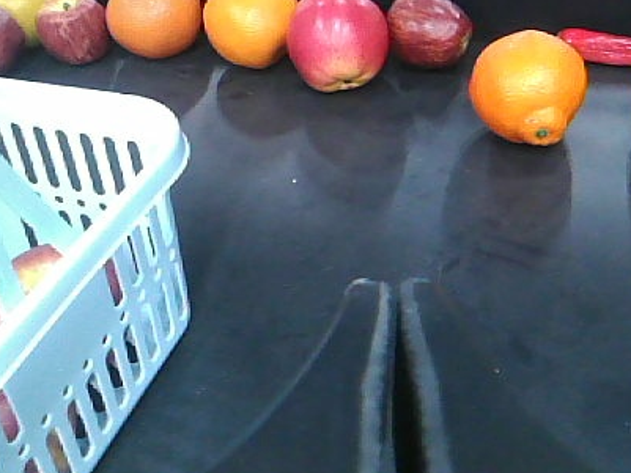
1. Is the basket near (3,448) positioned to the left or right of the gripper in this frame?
It's left for the basket near (3,448).
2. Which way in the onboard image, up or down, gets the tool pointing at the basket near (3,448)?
That's a move down.
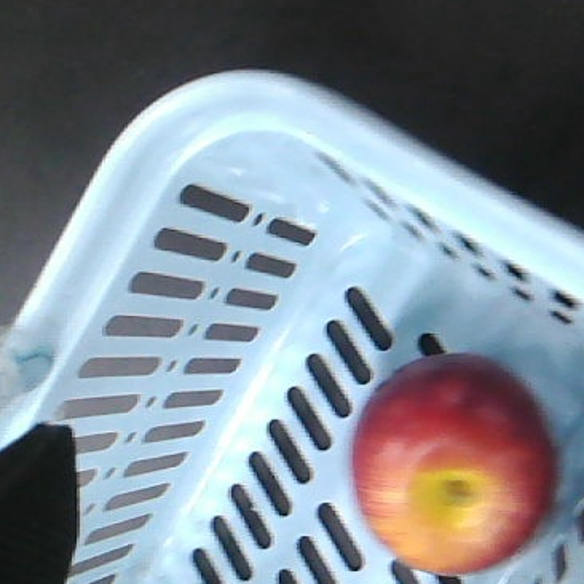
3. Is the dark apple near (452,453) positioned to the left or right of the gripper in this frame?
It's right for the dark apple near (452,453).
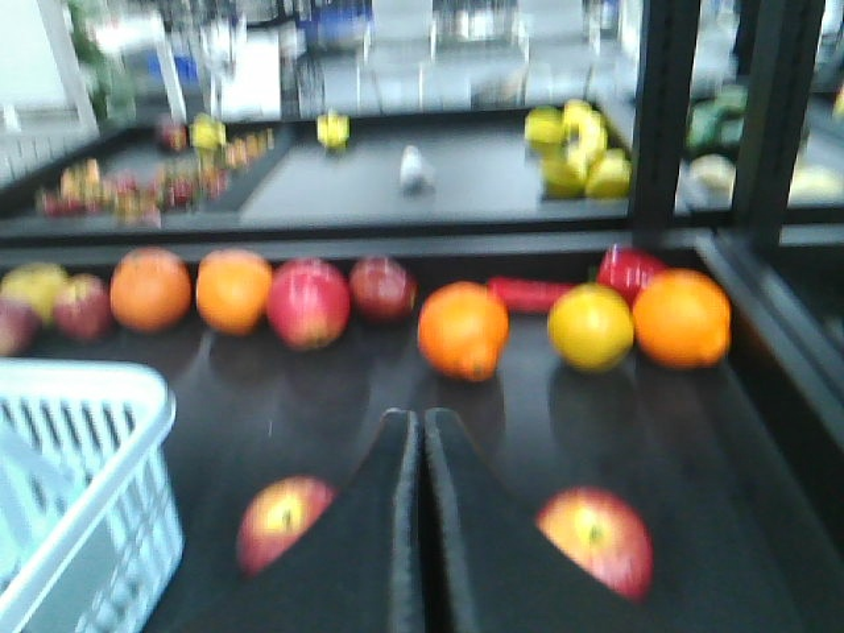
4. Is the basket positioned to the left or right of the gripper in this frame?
It's left for the basket.
